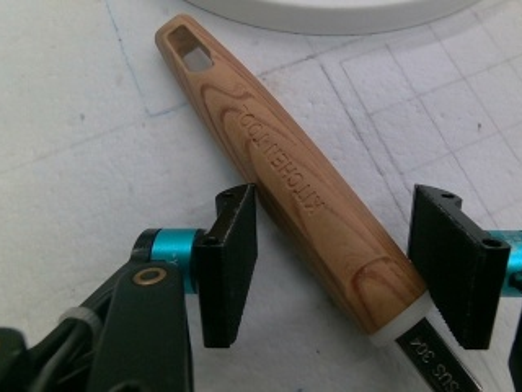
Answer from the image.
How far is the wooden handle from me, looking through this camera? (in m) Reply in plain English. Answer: The distance between the lens and the wooden handle is 0.095 meters.
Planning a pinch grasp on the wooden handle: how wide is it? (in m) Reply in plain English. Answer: The wooden handle has a width of 0.020 meters.
